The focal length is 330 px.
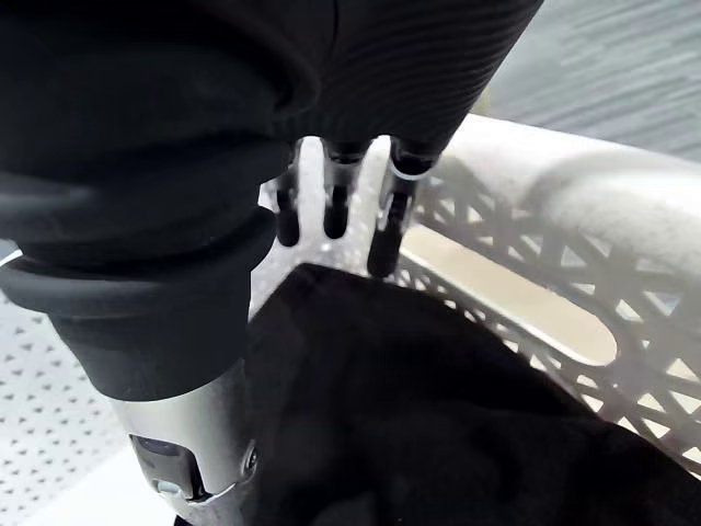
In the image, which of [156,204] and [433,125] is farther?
[433,125]

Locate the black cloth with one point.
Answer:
(438, 437)

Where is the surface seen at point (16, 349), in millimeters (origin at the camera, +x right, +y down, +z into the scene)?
(-168, 38, 170)

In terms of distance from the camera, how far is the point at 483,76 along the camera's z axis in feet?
0.225

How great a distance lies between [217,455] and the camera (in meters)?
0.073

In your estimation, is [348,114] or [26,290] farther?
[348,114]

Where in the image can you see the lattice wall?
(549, 274)

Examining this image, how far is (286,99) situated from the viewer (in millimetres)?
51

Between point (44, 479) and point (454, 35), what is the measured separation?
11.98 inches

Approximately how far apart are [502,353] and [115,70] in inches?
7.57

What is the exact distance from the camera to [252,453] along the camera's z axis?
3.36 inches

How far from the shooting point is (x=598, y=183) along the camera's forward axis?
0.436 ft

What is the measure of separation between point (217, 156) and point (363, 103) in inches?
1.41

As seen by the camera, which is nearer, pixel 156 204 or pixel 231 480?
pixel 156 204

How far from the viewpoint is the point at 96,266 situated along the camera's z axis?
47 millimetres

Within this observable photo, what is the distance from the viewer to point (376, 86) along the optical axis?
0.063 metres

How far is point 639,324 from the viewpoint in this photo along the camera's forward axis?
0.102 metres

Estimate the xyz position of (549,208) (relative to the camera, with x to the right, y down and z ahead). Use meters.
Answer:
(0.092, -0.030, 0.147)

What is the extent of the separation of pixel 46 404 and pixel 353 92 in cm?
24.0
